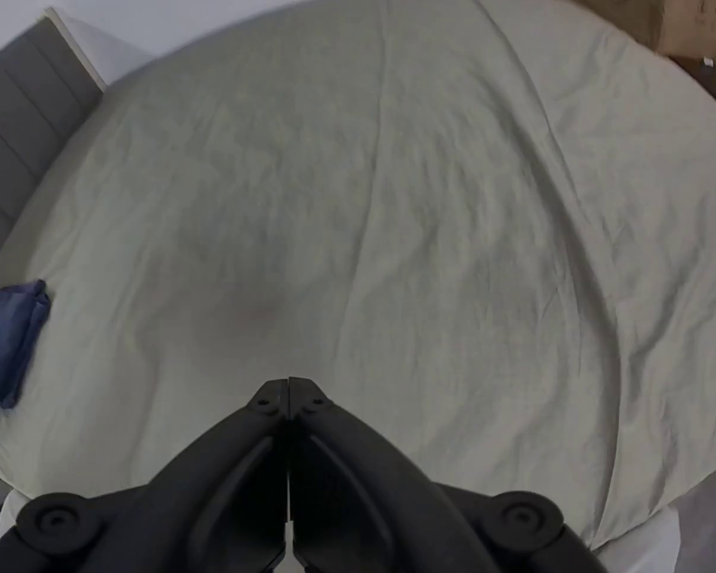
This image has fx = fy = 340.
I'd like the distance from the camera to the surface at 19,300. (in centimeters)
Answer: 30.2 cm
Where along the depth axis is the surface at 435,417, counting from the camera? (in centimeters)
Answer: 22.5 cm
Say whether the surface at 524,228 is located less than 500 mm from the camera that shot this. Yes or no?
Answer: yes
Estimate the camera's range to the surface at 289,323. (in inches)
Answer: 10.8 in
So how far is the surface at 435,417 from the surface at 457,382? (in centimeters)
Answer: 2.9 cm
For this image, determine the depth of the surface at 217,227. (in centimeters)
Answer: 33.8 cm
